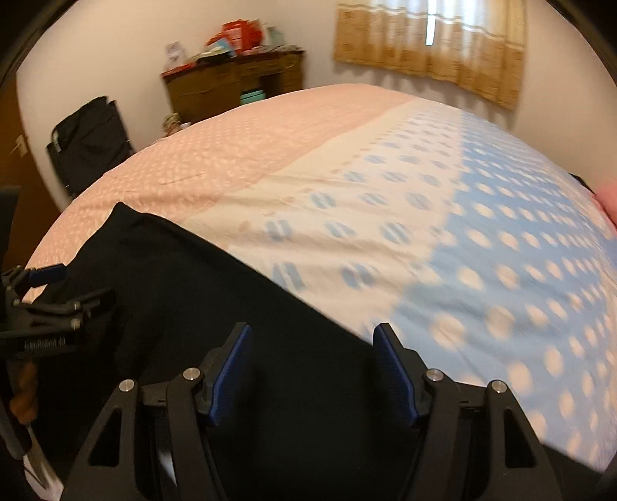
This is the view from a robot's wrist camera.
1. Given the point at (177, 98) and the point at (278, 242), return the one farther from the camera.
the point at (177, 98)
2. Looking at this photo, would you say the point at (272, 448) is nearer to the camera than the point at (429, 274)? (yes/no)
yes
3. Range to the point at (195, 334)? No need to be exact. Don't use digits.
six inches
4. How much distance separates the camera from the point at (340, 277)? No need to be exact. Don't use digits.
seven inches
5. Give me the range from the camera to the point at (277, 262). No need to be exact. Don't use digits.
eight inches
